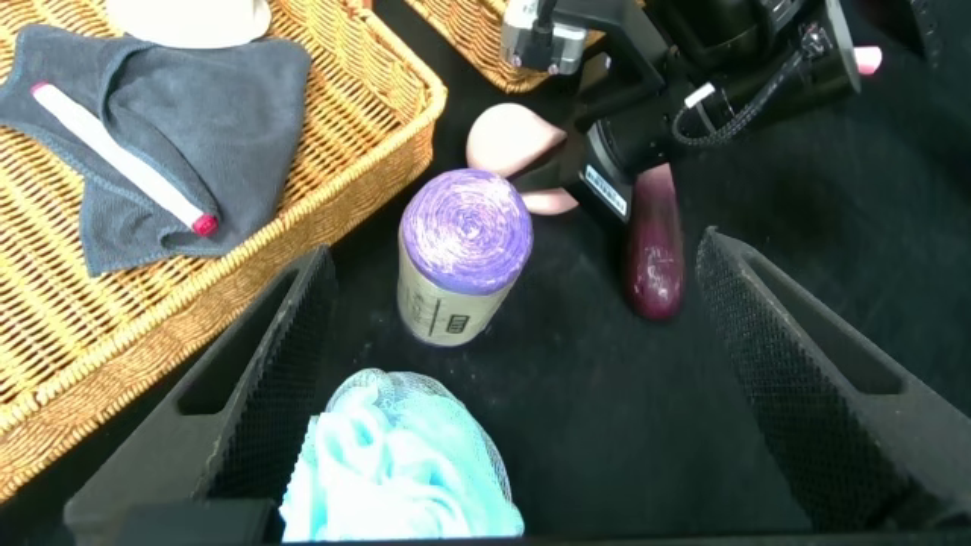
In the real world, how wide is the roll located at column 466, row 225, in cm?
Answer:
It measures about 6.1 centimeters.
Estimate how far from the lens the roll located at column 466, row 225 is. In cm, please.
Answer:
The depth is 22.9 centimeters.
